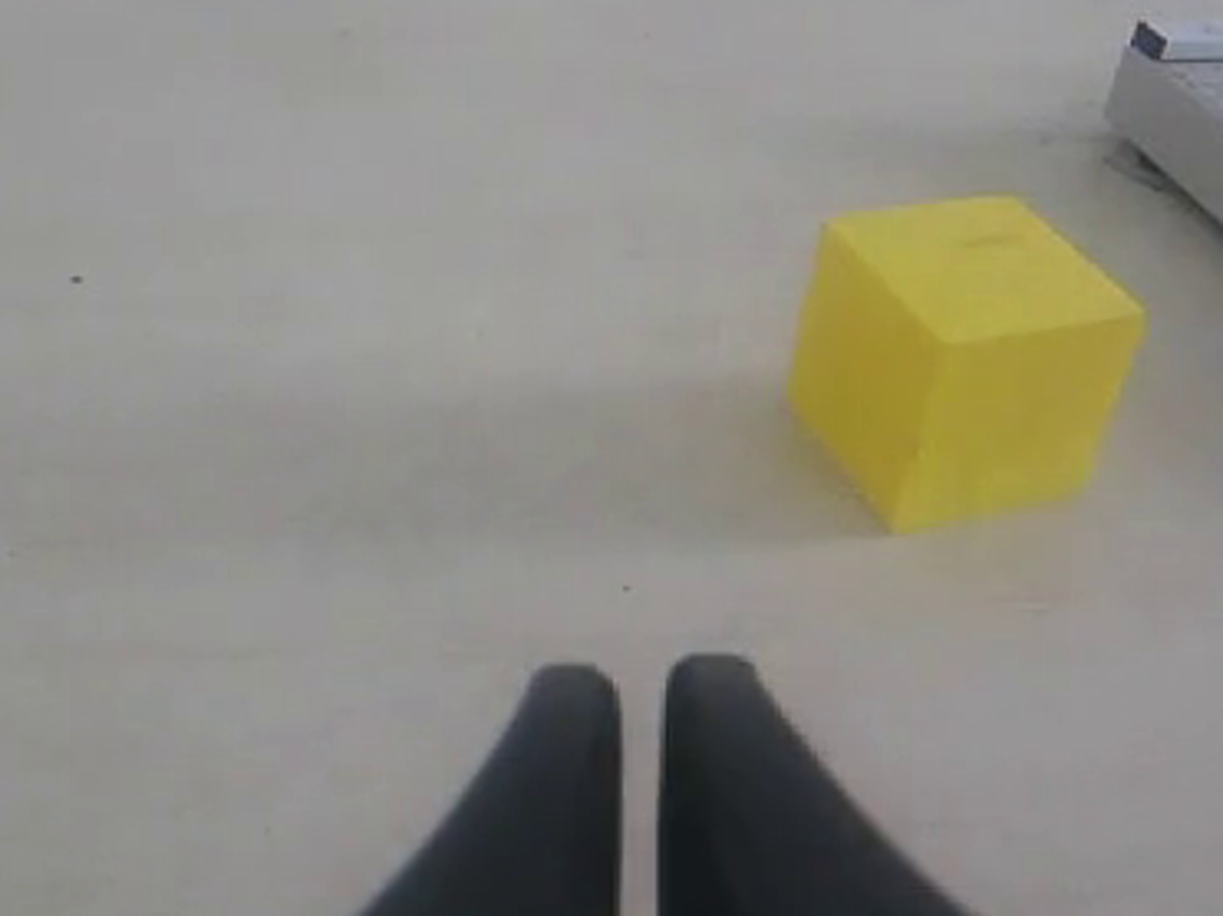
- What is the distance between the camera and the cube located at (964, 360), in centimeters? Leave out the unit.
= 37.4
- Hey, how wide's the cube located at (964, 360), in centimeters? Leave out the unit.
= 9.1
